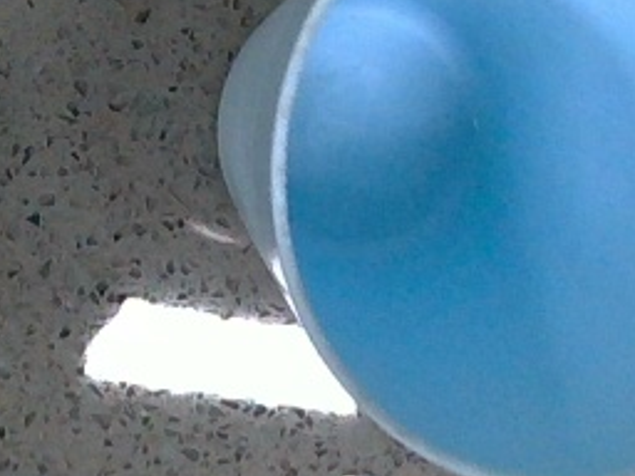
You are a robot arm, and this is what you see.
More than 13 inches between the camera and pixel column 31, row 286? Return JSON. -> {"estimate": false}
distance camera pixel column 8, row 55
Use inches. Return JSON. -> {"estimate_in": 6.8}
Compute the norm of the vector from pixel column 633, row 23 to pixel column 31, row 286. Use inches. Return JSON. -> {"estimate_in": 4.4}
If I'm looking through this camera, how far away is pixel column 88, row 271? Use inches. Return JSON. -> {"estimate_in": 7.2}
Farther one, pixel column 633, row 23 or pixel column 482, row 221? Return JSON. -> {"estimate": "pixel column 482, row 221"}
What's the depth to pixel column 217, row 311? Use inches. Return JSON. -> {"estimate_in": 7.6}
